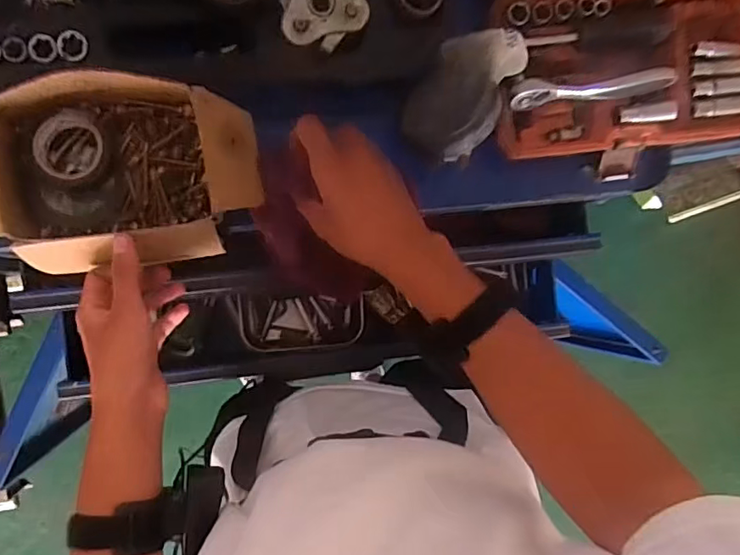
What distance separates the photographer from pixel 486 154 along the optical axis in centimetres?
54.1

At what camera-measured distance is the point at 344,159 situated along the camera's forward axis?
0.420 m

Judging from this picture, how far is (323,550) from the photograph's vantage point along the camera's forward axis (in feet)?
0.987

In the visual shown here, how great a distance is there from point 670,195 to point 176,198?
0.993 metres

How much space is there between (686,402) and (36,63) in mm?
2073

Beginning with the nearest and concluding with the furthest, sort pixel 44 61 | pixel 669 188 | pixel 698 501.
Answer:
pixel 698 501, pixel 44 61, pixel 669 188

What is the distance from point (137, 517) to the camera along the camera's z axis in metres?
0.350

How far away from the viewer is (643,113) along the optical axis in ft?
1.704

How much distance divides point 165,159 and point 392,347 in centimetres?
33.6

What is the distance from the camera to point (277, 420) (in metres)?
0.546

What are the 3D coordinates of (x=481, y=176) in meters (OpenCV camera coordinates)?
(0.111, -0.100, 0.555)

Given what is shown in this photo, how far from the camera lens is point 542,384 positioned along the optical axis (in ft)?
1.249

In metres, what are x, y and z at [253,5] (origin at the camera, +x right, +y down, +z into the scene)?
(-0.097, -0.222, 0.447)

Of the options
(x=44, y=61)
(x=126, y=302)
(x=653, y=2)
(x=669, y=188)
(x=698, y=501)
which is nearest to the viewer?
(x=698, y=501)

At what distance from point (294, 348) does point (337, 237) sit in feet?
0.883

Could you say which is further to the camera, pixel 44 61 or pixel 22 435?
pixel 22 435

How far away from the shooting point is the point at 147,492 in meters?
0.368

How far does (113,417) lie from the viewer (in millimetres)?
362

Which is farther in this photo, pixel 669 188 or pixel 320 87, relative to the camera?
pixel 669 188

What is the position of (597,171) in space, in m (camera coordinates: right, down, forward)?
(0.222, -0.103, 0.550)

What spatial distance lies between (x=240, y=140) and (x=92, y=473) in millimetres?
274

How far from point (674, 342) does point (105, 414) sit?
1.932 metres

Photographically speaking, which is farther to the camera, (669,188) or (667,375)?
(667,375)
